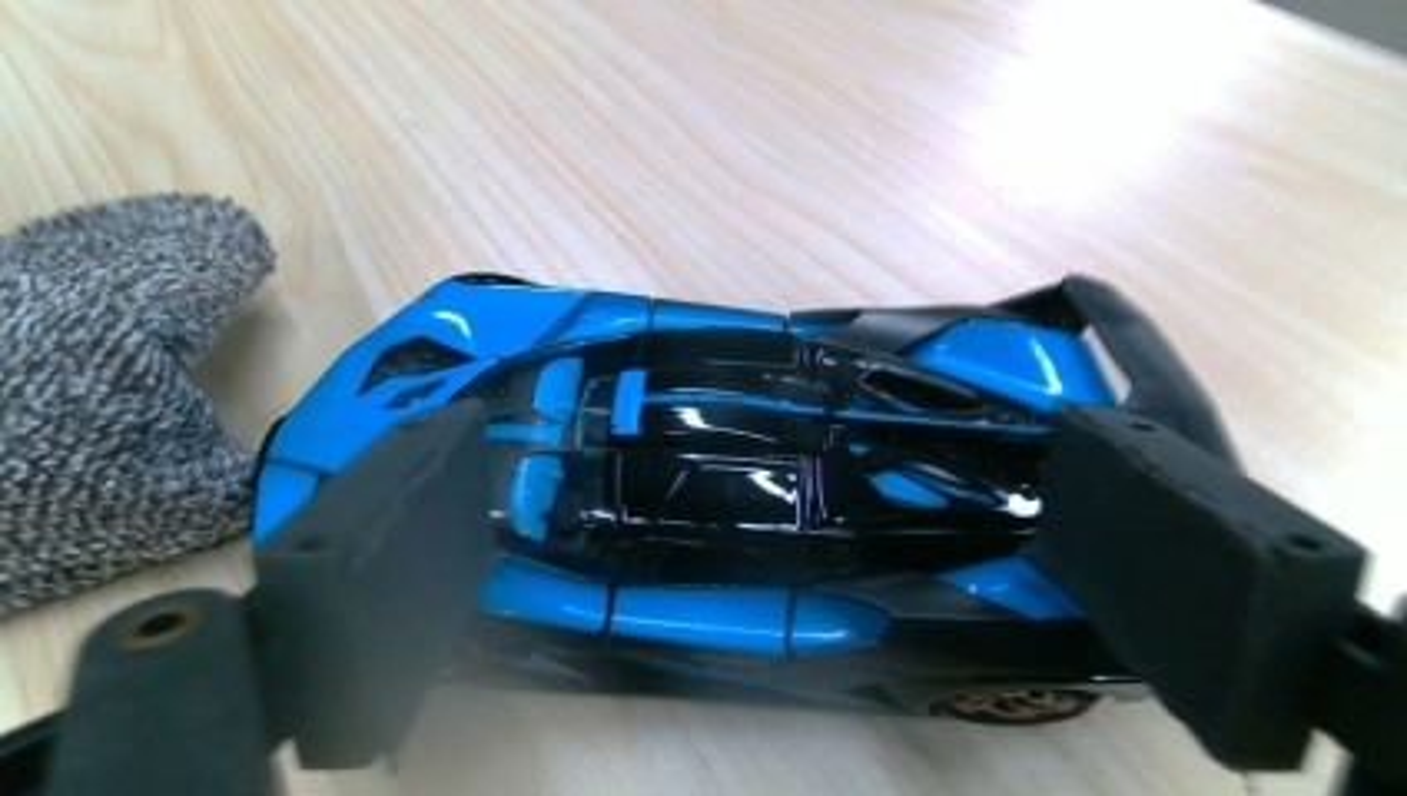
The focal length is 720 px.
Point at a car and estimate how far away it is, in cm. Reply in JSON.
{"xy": [764, 469], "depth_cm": 10.1}
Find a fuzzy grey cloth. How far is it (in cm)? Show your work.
Pixel: (131, 273)
Edge pixels: (136, 200), (136, 565)
Span in pixels = 565 − 200 = 365 px
True span ≈ 6.3 cm
Depth = focal length × true span / span in pixels = 720 × 6.3 / 365 = 12.4 cm
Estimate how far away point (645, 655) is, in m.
0.099
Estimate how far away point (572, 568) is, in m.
0.100
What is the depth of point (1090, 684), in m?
0.091
